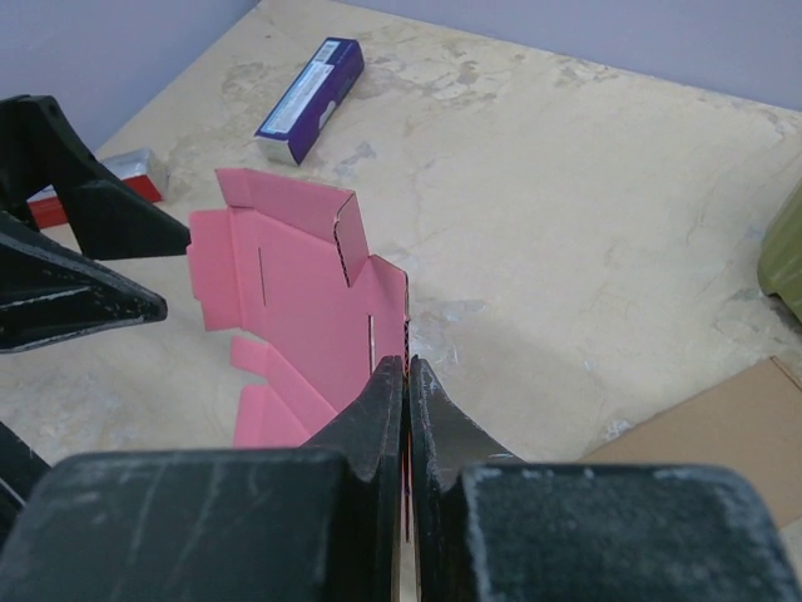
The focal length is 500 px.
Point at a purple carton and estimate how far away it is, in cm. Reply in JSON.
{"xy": [296, 119], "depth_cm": 56.9}
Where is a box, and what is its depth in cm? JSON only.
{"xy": [742, 425], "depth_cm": 33.6}
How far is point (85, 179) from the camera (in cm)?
29.4
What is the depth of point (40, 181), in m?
0.288
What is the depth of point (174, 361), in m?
0.486
